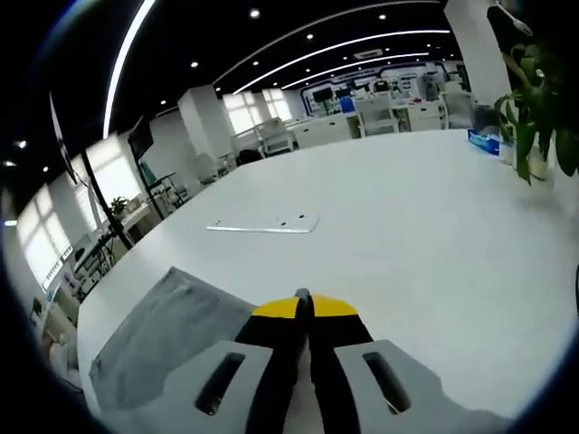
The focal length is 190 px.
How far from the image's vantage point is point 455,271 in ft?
0.448

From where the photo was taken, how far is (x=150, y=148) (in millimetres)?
3469

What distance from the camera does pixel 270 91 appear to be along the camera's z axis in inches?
218.89

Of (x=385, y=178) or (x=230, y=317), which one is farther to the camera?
(x=385, y=178)

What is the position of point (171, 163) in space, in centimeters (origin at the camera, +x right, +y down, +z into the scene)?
(-321.4, -118.5, 392.1)

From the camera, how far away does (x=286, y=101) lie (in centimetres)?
576.9

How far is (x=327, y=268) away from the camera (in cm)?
21.2

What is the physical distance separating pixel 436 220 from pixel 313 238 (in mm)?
176

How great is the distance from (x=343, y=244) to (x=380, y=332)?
128 millimetres

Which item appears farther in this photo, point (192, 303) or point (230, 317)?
point (192, 303)

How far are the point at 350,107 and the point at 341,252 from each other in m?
3.194

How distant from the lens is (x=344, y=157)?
0.566 m

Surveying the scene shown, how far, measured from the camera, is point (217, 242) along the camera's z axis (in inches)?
13.95

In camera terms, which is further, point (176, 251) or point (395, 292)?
point (176, 251)

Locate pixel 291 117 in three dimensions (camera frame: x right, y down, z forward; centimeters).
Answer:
(-26.0, -303.8, 572.2)

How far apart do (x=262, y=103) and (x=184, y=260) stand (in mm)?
6711

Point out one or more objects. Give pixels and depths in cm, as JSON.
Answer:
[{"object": "towel", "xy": [159, 334], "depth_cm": 17.1}]

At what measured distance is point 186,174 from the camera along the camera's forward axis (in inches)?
167.46
